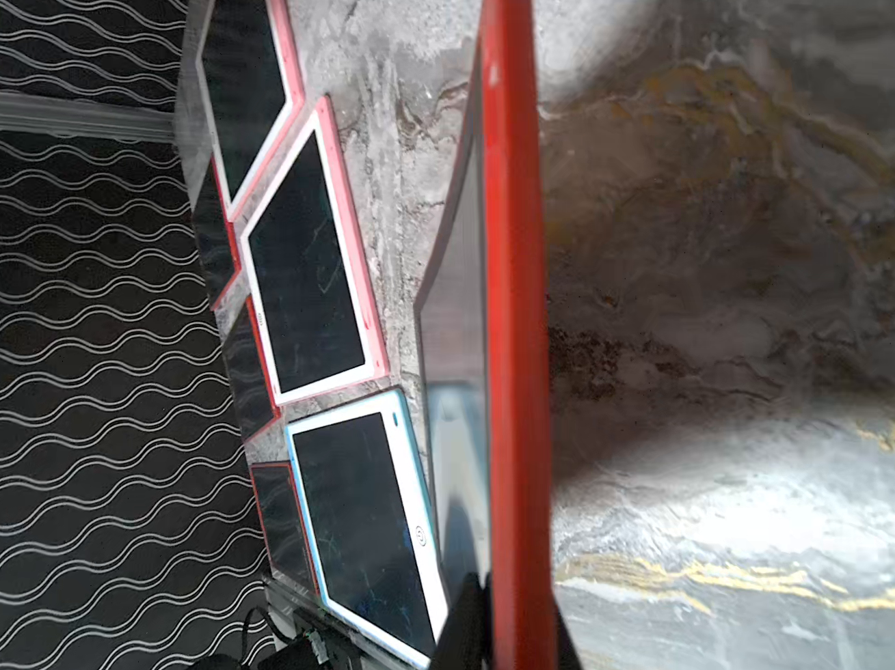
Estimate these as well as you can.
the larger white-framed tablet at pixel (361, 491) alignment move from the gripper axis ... left 12.2 cm / down 17.7 cm
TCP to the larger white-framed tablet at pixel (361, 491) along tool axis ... 21.6 cm
